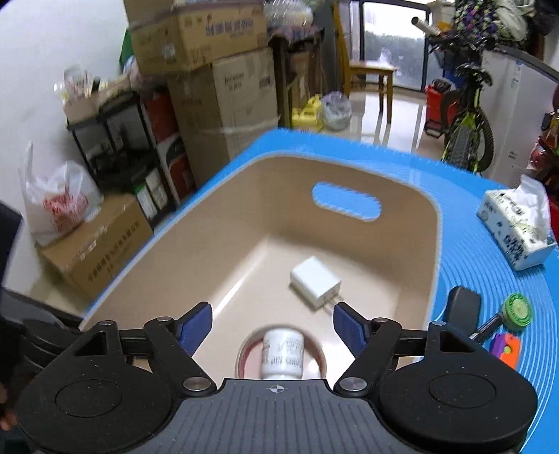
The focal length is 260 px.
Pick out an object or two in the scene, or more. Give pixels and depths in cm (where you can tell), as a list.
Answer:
- white charger plug [315,283]: 26.9 cm
- blue mat [491,253]: 30.1 cm
- tissue pack [515,228]
- white pill bottle [283,354]: 20.3 cm
- beige plastic bin [193,246]: 24.0 cm

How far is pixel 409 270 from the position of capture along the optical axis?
25.0 centimetres

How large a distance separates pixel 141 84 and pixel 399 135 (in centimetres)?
163.7

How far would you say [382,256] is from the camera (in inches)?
11.26

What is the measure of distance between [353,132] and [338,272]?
5.325 ft

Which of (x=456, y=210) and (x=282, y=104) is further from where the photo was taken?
(x=282, y=104)

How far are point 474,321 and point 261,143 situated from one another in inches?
20.69

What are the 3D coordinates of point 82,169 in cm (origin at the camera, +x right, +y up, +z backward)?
(-76.4, 24.2, -80.9)

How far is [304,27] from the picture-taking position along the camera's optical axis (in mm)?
1106

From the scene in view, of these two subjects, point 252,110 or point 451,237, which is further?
point 252,110

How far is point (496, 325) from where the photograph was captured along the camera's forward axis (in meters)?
0.208

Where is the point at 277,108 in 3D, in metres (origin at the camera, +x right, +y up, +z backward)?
(-0.008, 0.574, -1.197)

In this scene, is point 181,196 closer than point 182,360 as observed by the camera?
No

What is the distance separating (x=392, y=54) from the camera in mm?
2291

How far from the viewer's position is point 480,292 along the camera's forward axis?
260 mm

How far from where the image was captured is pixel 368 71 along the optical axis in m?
1.542

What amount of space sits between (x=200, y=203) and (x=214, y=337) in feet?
0.452

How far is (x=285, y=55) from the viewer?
1.023m
